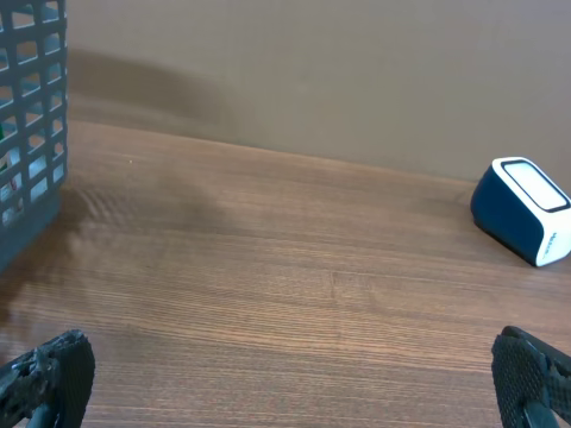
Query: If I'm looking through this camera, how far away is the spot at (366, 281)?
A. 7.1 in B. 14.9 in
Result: B
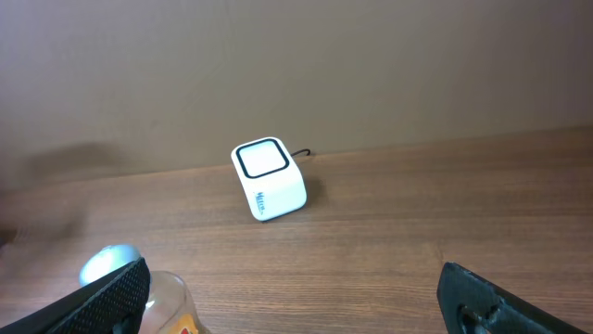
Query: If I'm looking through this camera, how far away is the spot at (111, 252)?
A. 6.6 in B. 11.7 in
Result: A
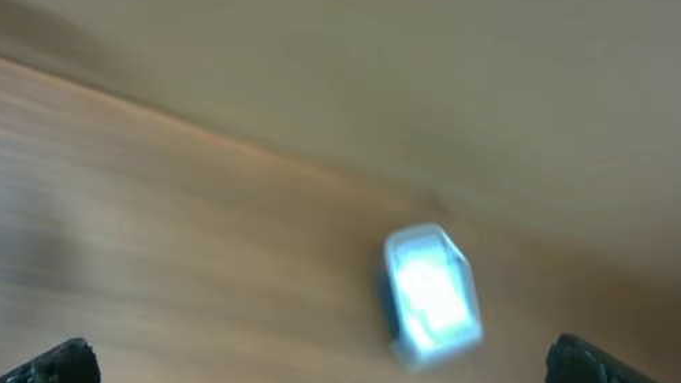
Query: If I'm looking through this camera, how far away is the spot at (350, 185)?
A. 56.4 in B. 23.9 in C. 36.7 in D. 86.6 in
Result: B
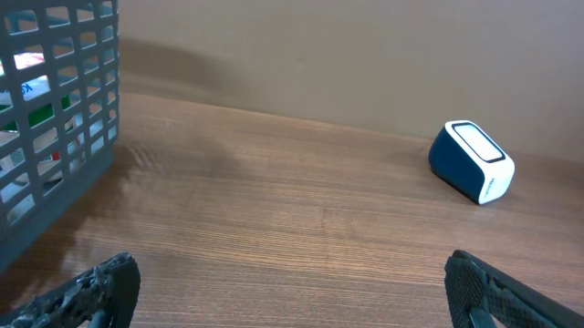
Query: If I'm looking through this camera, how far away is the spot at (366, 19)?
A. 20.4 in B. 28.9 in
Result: A
